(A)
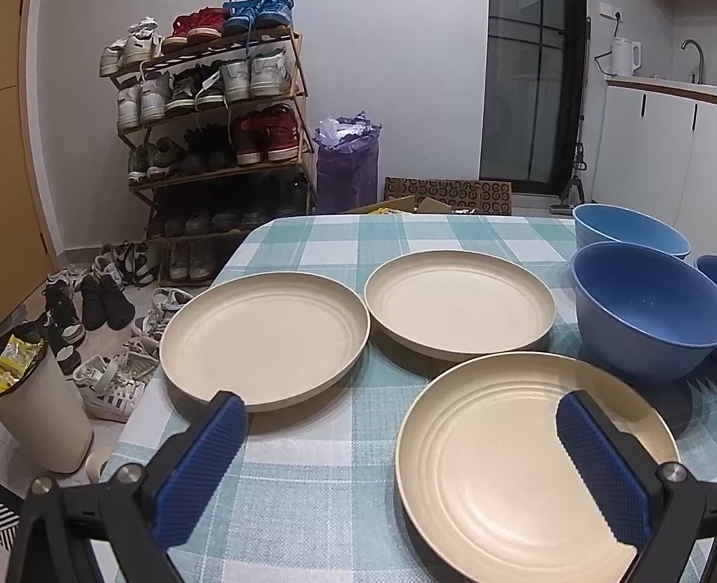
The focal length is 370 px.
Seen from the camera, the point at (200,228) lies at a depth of 1.18 meters.
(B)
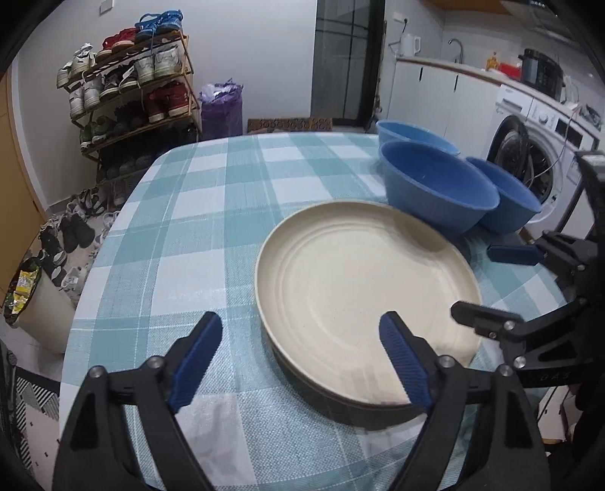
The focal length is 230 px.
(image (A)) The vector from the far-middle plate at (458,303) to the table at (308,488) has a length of 0.26 meters.
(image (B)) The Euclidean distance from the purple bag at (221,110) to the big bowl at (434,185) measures 0.87 meters.
